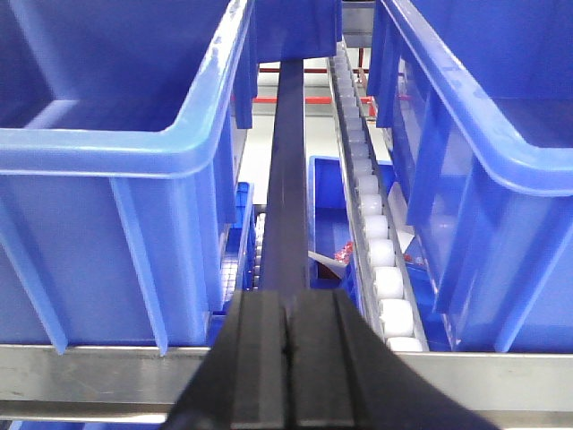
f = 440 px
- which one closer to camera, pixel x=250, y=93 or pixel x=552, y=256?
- pixel x=552, y=256
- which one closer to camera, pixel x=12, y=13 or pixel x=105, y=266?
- pixel x=105, y=266
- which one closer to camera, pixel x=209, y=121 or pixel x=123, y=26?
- pixel x=209, y=121
